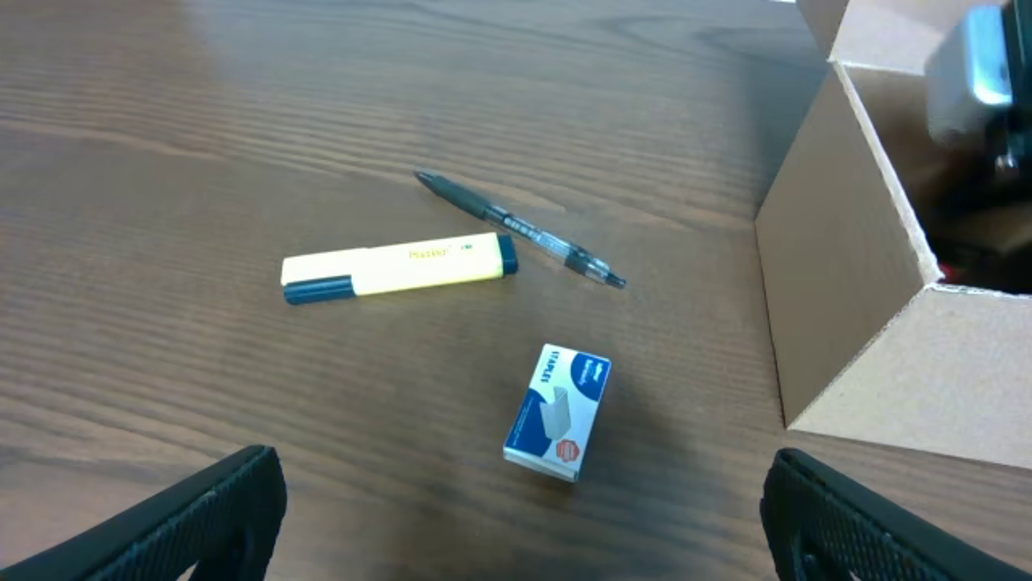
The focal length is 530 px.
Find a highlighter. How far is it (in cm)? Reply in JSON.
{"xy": [431, 263], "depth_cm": 26.5}
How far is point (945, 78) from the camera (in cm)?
17.6
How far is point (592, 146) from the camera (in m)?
0.351
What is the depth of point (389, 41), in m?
0.435
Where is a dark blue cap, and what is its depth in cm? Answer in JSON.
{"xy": [324, 289], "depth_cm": 25.6}
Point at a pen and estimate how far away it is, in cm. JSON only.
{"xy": [582, 263], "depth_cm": 27.7}
